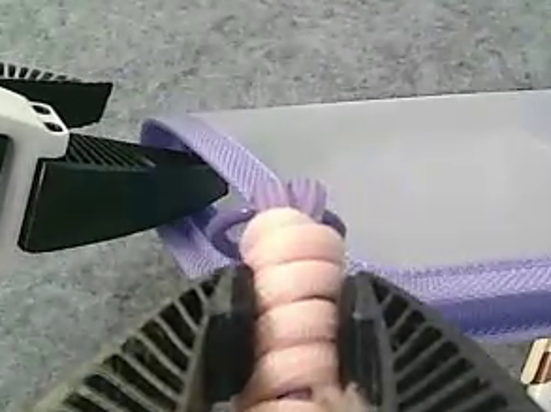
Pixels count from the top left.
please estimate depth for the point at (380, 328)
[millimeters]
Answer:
114 mm
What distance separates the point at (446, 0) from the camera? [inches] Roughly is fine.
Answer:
16 in
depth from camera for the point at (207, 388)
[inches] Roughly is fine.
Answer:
4 in
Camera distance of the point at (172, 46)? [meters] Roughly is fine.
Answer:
0.40 m
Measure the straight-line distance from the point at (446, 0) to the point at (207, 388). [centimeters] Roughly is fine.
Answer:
33 cm
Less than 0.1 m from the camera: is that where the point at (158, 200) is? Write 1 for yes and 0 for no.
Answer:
0
